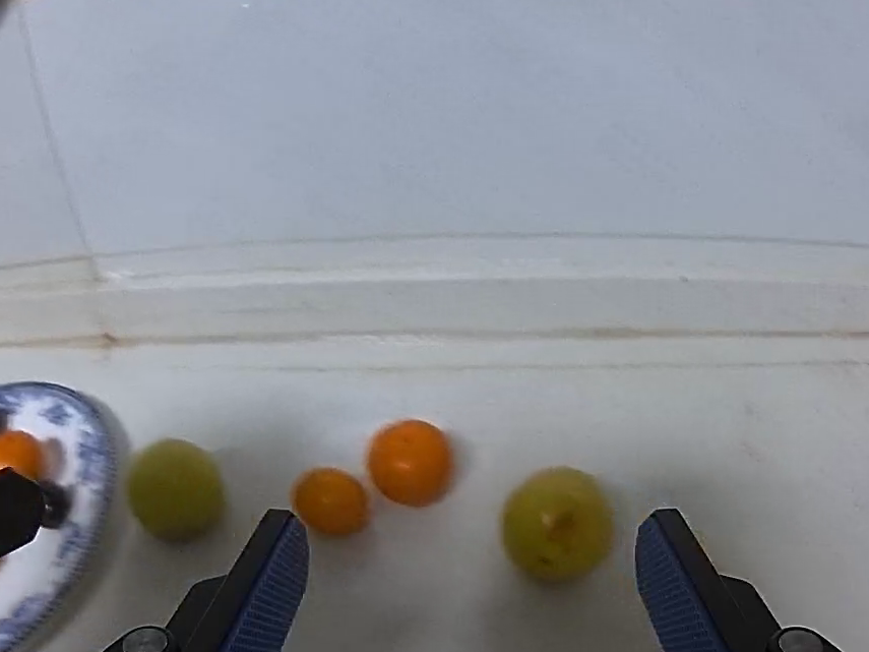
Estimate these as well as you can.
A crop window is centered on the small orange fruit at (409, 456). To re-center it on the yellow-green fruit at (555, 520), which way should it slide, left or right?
Right

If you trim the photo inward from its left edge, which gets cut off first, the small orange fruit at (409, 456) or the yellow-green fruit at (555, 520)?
The small orange fruit

